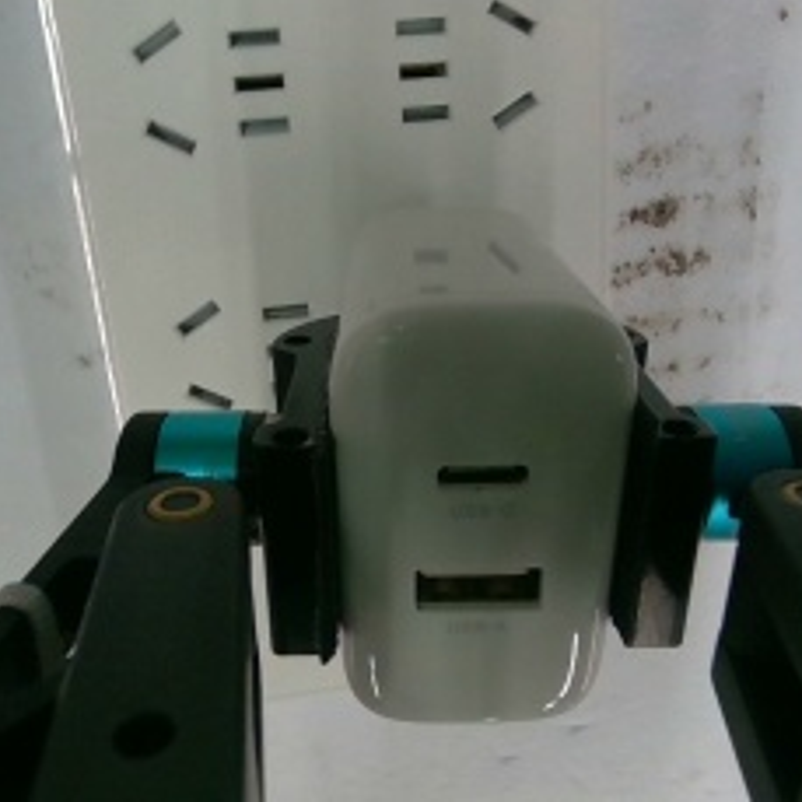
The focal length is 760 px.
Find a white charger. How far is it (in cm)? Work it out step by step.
Pixel: (485, 362)
Edges: (337, 465), (625, 465)
Size in the image = 625 - 337 = 288 px
Actual size ≈ 3.1 cm
Distance from the camera = focal length · actual size / size in the image = 760 · 3.1 / 288 = 8.2 cm
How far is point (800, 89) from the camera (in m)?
0.153
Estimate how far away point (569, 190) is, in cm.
12.5
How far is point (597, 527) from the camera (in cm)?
8.6
